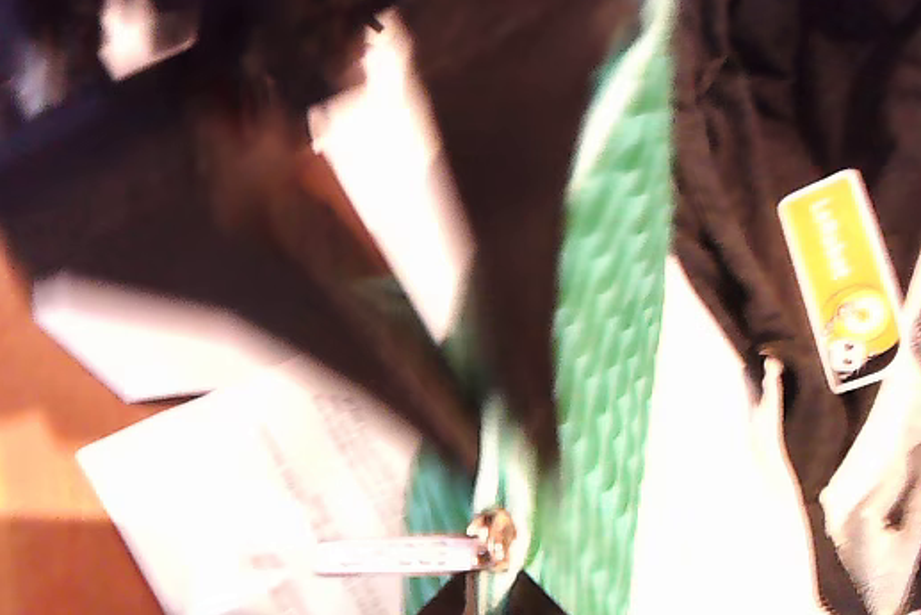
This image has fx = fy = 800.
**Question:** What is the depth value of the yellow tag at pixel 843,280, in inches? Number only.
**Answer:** 14.5

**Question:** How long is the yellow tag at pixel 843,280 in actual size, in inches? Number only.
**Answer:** 3.9

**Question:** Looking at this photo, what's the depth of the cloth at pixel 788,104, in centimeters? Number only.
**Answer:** 40.9

